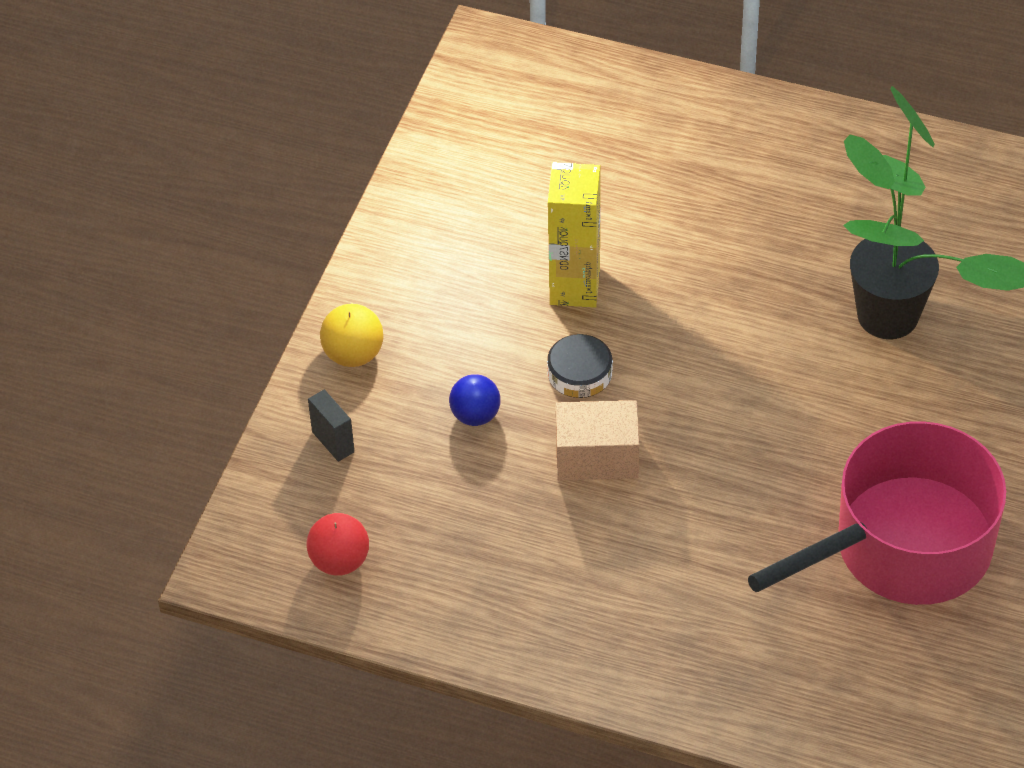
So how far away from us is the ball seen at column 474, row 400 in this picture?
about 12.2 ft
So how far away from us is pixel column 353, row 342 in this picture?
about 12.4 ft
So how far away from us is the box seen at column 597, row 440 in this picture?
about 12.0 ft
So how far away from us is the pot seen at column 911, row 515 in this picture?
about 12.1 ft
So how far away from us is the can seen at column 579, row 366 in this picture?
about 12.4 ft
